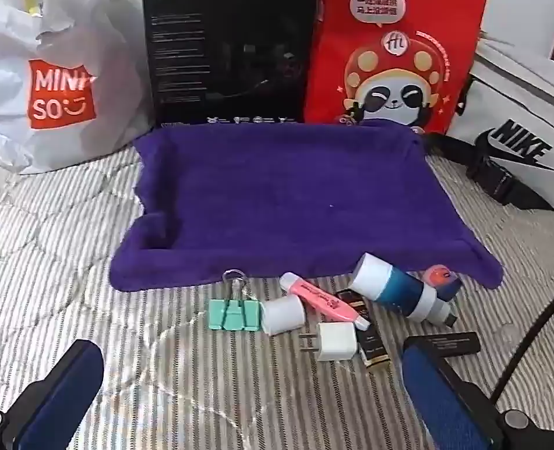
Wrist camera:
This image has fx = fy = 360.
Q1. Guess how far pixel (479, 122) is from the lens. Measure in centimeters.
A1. roughly 47.0 centimeters

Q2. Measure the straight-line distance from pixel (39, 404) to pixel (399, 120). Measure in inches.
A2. roughly 20.6 inches

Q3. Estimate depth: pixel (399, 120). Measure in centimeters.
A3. roughly 48.6 centimeters

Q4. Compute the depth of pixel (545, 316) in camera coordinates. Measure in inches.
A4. roughly 12.0 inches

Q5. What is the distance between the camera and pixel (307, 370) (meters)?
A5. roughly 0.271 meters

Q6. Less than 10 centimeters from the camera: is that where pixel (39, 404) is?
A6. yes

